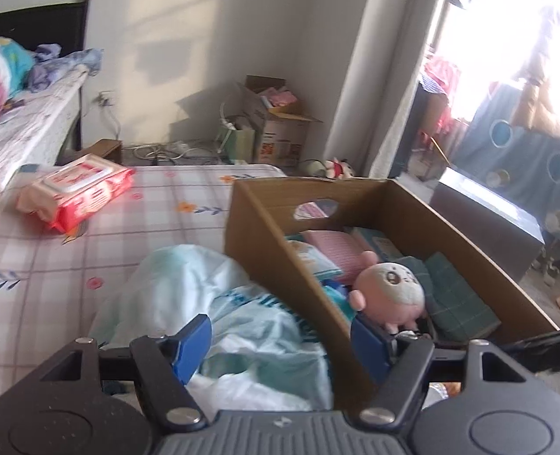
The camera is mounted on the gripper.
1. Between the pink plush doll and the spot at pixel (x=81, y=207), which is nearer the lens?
The pink plush doll is closer to the camera.
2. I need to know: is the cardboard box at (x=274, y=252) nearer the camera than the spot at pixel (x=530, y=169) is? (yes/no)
yes
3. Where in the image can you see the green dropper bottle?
This photo doesn't show any green dropper bottle.
